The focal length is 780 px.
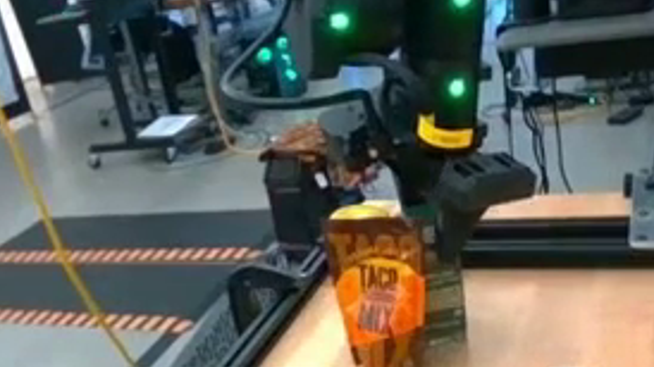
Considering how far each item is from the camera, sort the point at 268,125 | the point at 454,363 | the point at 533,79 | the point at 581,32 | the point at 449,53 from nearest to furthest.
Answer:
1. the point at 449,53
2. the point at 454,363
3. the point at 581,32
4. the point at 533,79
5. the point at 268,125

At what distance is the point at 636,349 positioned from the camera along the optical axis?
1.877 ft

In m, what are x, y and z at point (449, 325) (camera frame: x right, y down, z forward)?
(0.097, 0.114, 0.612)

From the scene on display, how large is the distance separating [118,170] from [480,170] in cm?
468.1

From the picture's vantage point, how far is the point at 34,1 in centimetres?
598.6

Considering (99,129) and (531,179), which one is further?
(99,129)

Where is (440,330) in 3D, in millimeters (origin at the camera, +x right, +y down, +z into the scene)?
(90, 118, 613)

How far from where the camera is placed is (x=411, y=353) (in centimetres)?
58.4

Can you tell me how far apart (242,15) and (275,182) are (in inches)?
121.05

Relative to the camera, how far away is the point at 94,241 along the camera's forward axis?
12.344 feet

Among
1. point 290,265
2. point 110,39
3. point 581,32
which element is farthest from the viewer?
point 110,39

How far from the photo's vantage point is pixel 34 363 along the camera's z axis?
2.694m

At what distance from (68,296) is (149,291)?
395 mm

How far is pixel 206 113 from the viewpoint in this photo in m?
5.275

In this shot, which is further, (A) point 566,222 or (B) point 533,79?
(B) point 533,79

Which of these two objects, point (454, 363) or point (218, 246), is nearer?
point (454, 363)

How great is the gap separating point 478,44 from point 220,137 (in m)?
4.723

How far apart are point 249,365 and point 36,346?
2457 millimetres

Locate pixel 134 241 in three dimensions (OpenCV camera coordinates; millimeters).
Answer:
(-924, 283, 3664)

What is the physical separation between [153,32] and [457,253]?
4968 mm

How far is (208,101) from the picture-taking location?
18.039 ft

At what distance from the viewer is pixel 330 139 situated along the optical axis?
0.525 m

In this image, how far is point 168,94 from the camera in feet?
17.806
